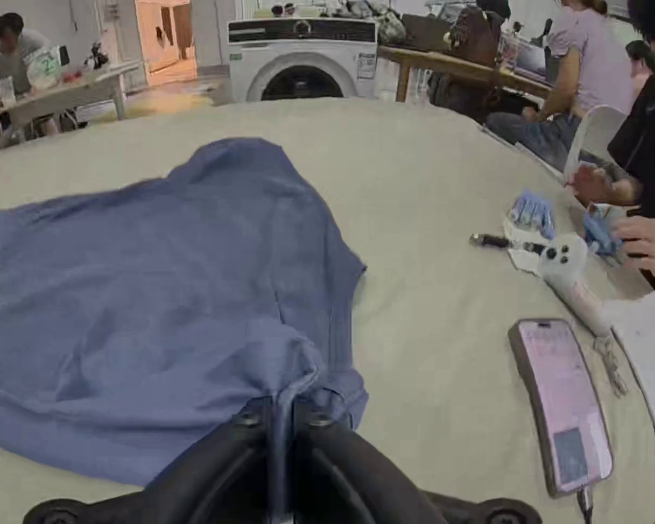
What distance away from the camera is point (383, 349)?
0.239 m

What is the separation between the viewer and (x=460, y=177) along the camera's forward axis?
494mm

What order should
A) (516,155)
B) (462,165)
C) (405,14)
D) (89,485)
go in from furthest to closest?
1. (405,14)
2. (516,155)
3. (462,165)
4. (89,485)

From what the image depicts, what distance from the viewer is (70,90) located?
0.729 m

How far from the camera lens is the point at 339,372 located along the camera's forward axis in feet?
0.697

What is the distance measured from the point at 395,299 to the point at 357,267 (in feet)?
0.152

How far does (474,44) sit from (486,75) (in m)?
0.138

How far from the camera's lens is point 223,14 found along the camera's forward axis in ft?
13.804

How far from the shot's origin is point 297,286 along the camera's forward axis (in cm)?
26.7

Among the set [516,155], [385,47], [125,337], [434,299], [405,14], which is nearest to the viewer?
[125,337]

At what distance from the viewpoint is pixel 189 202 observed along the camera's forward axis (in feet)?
1.164

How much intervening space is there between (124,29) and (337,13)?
18.338 feet

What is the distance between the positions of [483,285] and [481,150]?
46.6 cm

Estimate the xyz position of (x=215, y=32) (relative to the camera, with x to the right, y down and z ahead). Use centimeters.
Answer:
(-190.2, -432.9, 440.7)

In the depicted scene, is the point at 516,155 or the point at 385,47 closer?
the point at 516,155

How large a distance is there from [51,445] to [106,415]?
0.052 meters

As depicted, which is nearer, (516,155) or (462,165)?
(462,165)

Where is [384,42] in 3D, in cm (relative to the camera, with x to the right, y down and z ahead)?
(27.2, -91.9, 107.8)

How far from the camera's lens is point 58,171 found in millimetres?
482

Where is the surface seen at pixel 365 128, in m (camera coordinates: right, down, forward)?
(0.093, -0.298, 0.650)

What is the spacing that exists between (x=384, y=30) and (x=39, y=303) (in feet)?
5.034

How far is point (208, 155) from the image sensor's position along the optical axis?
0.402 m

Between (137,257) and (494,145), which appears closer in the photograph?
(137,257)
